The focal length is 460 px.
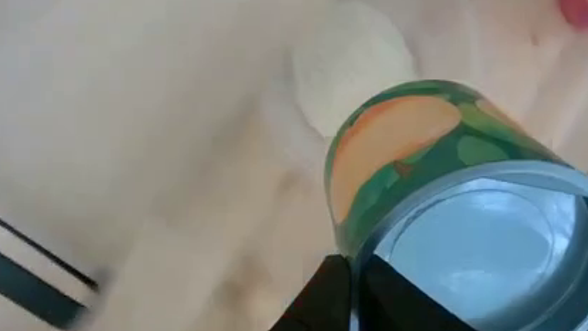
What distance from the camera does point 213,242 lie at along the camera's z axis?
33.4 cm

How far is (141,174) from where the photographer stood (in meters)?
0.320

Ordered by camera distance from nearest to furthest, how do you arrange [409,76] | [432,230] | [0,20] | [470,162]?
[470,162] < [432,230] < [0,20] < [409,76]

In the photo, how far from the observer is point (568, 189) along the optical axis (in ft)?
0.347

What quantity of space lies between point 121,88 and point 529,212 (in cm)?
26.9

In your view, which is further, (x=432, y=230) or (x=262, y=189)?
(x=262, y=189)

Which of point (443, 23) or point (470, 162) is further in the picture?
point (443, 23)

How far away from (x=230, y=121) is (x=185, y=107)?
0.106 feet

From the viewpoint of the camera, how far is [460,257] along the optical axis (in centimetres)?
12.5

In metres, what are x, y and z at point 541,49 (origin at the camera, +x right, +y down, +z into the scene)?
(0.205, -0.096, 0.379)

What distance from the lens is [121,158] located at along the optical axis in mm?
316

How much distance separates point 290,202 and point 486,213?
0.228 m

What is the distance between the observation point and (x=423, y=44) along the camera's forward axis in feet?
1.135

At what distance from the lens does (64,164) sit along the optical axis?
0.309 m

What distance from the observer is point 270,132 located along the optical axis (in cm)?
33.2

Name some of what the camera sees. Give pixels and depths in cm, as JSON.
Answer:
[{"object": "short can", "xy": [473, 216], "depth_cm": 12.2}]

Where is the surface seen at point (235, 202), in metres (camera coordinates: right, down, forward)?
(-0.042, 0.027, 0.334)

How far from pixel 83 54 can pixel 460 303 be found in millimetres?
280
